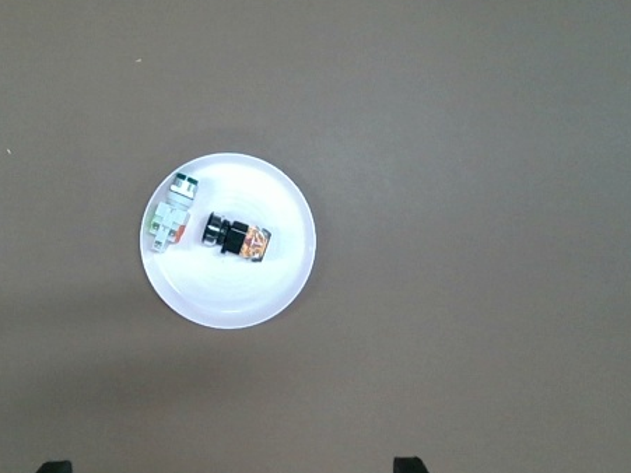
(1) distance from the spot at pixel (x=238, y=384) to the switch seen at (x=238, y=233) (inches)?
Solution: approx. 6.7 in
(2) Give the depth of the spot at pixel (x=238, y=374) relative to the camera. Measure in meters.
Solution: approx. 0.586 m
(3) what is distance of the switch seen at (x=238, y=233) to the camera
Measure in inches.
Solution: approx. 21.7 in
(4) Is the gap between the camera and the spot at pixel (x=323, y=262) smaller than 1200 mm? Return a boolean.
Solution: true
